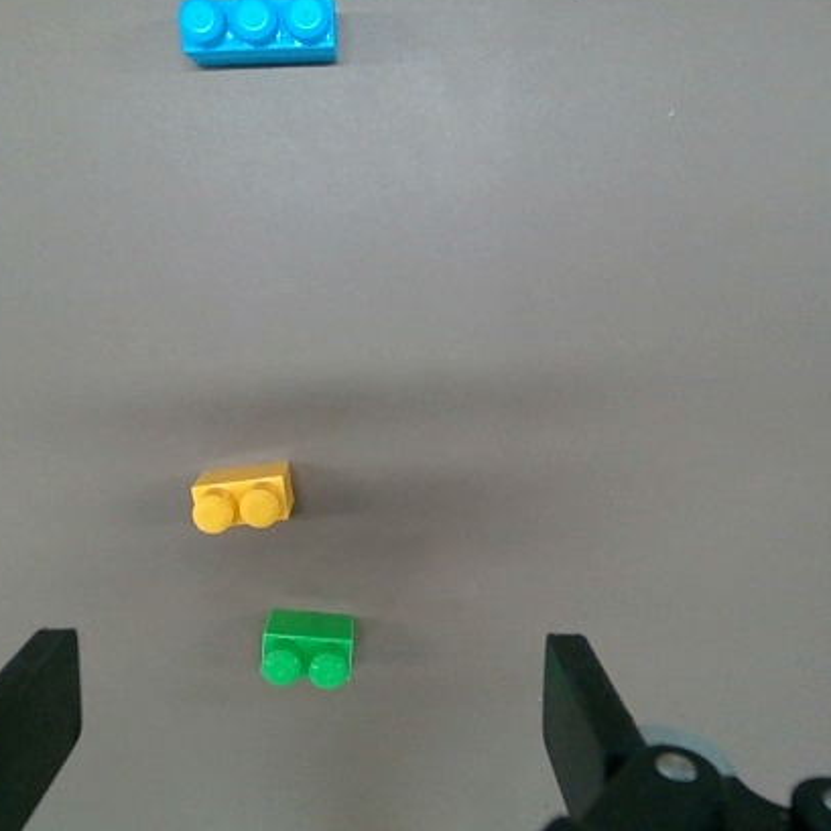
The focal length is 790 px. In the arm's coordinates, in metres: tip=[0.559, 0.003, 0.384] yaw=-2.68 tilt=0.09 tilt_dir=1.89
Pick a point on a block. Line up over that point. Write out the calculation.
Block: at (252, 29)
Going straight down, the gripper lands at: (358, 341)
Error right in the image: about -0.058 m
Error up in the image: about 0.196 m
Image right, in the arm's axes = (cos(yaw), sin(yaw)) = (cos(-2.68), sin(-2.68)) = (-0.895, -0.445)
Image up, in the arm's axes = (-sin(yaw), cos(yaw)) = (0.445, -0.895)
Move = error right * image right + error up * image up = -0.058 * (-0.895, -0.445) + 0.196 * (0.445, -0.895) = (0.139, -0.150) m
Target = tip + move = (0.559, 0.003) + (0.139, -0.150) = (0.698, -0.147) m
Length of the move = sqrt(0.139^2 + (-0.150)^2) = 0.205 m
Lined up already (within 0.02 m)? 0.205 >= 0.02, so no
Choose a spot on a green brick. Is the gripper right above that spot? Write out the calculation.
Green brick: at (303, 643)
Going straight down, the gripper lands at: (358, 341)
Error right in the image: about -0.041 m
Error up in the image: about -0.202 m
Image right, in the arm's axes = (cos(yaw), sin(yaw)) = (cos(-2.68), sin(-2.68)) = (-0.895, -0.445)
Image up, in the arm's axes = (-sin(yaw), cos(yaw)) = (0.445, -0.895)
Move = error right * image right + error up * image up = -0.041 * (-0.895, -0.445) + (-0.202) * (0.445, -0.895) = (-0.053, 0.199) m
Target = tip + move = (0.559, 0.003) + (-0.053, 0.199) = (0.506, 0.202) m
Length of the move = sqrt((-0.053)^2 + 0.199^2) = 0.206 m
Lined up (within 0.02 m)? 0.206 >= 0.02, so no
